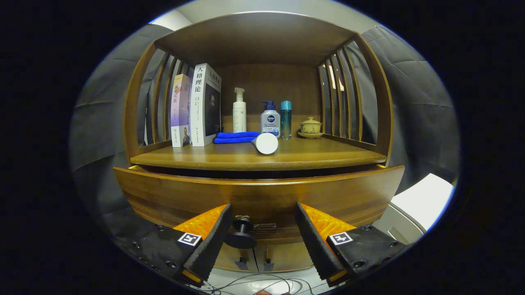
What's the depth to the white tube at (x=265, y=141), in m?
0.229 m.

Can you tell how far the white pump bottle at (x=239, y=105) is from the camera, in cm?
39.9 cm.

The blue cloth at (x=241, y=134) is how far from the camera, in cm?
36.5 cm.

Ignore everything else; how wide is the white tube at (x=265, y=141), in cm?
4.0 cm.

